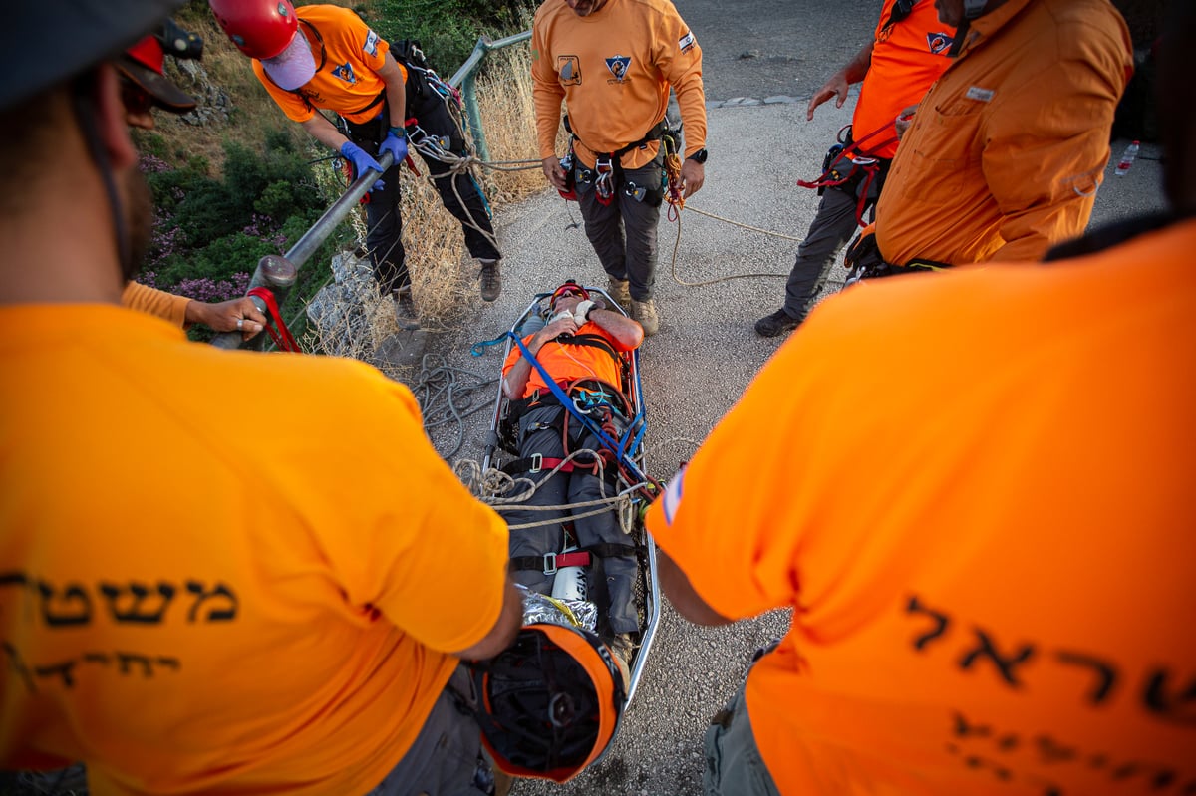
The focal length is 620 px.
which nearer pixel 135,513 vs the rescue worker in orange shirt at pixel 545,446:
pixel 135,513
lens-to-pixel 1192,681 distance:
0.70 meters
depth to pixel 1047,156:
1.48 meters
